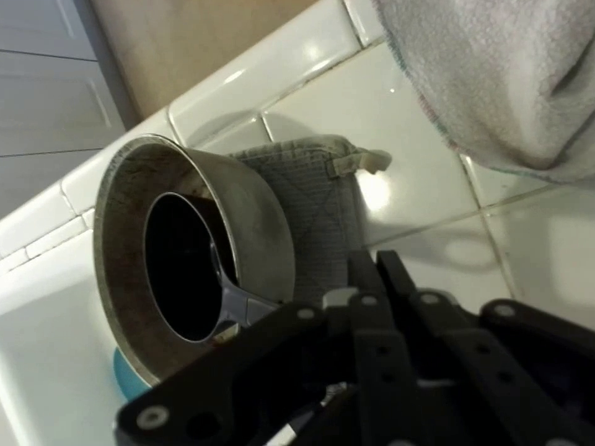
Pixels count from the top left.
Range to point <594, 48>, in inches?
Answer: In camera coordinates, point <594, 48> has a depth of 7.6 inches.
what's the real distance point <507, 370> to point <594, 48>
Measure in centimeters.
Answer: As the crow flies, point <507, 370> to point <594, 48> is 16.6 centimeters.
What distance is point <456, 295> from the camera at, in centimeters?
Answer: The depth of point <456, 295> is 27.5 centimeters.
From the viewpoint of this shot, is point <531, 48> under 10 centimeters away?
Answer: Nope.
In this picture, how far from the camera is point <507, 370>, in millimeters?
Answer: Point <507, 370> sits 91 millimeters from the camera.
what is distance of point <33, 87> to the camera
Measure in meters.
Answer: In camera coordinates, point <33, 87> has a depth of 1.360 meters.
